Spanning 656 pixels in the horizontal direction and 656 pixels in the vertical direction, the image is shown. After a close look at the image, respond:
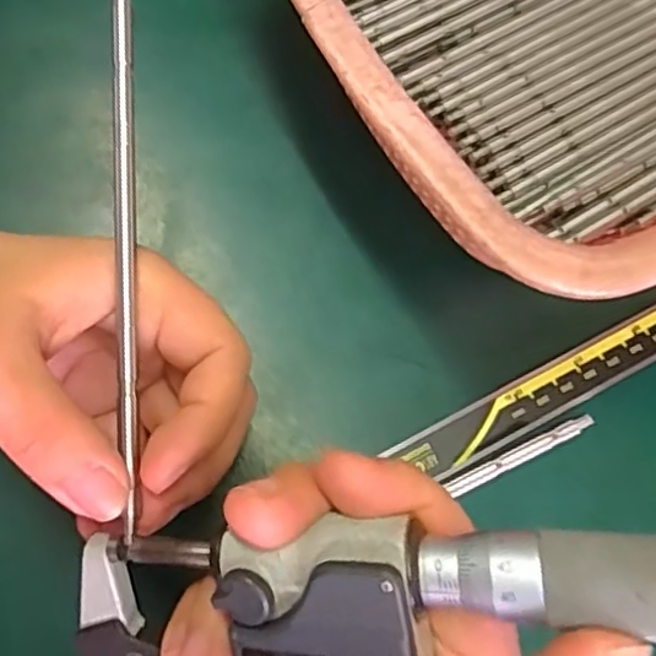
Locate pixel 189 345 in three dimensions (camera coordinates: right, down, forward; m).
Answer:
(-0.039, 0.004, 0.192)

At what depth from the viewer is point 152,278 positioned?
0.194 m

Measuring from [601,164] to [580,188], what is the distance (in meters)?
0.013

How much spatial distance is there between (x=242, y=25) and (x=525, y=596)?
0.788ft

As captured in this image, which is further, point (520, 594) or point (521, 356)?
point (521, 356)

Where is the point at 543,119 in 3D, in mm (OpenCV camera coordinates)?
(81, -82, 276)

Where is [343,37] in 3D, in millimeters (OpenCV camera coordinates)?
(5, -92, 213)

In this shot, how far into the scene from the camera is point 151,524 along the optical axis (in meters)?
0.188

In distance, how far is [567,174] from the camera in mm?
272

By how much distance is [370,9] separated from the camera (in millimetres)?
288

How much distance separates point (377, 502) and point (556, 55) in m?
0.208

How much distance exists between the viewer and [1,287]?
0.176 m

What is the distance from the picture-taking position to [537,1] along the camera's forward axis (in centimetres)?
29.4

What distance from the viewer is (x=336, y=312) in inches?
10.79

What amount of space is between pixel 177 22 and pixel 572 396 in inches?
8.66

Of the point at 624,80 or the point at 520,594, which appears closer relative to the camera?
the point at 520,594

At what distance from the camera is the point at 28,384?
0.168 metres

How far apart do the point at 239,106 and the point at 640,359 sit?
0.594 ft

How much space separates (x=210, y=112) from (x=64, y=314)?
139 millimetres

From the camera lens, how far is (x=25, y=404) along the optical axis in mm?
167
